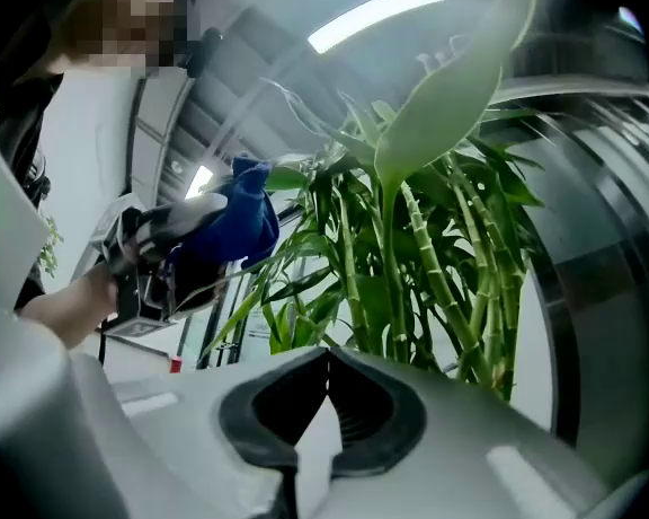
The camera sees the spot at x=255, y=247 at a depth of eighteen centimetres.
Measured from the camera, the spot at x=398, y=341 is sixteen centimetres away.
Of the spot at x=339, y=325 and the spot at x=181, y=248, the one with the larger depth is the spot at x=339, y=325.
The spot at x=390, y=255 sits deeper in the scene than the spot at x=442, y=300, by six centimetres.
From the look of it, the spot at x=258, y=230 is seventeen centimetres from the camera.
